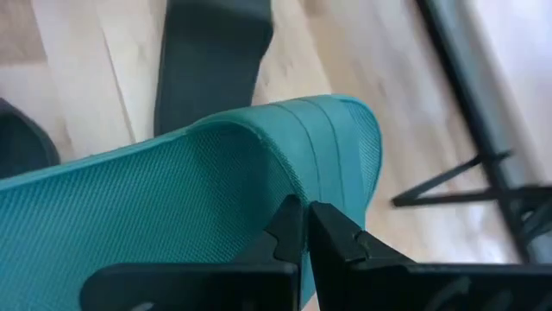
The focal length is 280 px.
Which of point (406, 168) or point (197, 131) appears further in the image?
point (406, 168)

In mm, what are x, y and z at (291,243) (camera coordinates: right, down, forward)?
(4, 21, 67)

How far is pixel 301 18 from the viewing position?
0.34 m

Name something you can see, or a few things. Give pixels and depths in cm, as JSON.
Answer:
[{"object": "footbed", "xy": [130, 225], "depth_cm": 12.4}]

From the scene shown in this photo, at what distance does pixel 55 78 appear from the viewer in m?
0.22

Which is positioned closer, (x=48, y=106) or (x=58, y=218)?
(x=58, y=218)

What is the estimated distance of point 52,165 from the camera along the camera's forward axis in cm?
19.2

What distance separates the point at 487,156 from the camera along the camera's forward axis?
0.42 metres

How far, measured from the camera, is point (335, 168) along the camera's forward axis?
135 millimetres

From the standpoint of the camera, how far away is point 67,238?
0.11 m

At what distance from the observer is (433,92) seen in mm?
413

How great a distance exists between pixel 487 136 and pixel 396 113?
171 millimetres

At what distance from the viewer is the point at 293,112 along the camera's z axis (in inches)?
4.98

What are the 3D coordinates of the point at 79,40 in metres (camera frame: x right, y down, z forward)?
(-0.166, -0.097, 0.233)

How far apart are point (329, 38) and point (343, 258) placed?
340 millimetres

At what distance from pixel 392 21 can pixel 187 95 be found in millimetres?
337

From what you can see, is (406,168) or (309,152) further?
(406,168)

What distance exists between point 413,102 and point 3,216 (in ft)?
1.38
